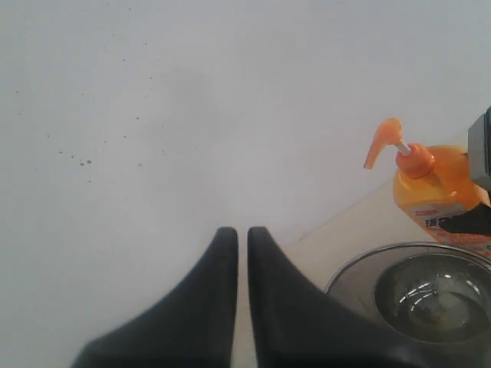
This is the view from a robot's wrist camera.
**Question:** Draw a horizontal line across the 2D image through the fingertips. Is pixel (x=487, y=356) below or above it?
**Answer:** below

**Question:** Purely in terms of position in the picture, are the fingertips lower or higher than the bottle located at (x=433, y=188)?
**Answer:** lower

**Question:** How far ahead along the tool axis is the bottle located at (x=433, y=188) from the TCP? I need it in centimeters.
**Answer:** 28.8

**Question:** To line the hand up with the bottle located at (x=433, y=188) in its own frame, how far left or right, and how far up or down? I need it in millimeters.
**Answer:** right: 210, then down: 99

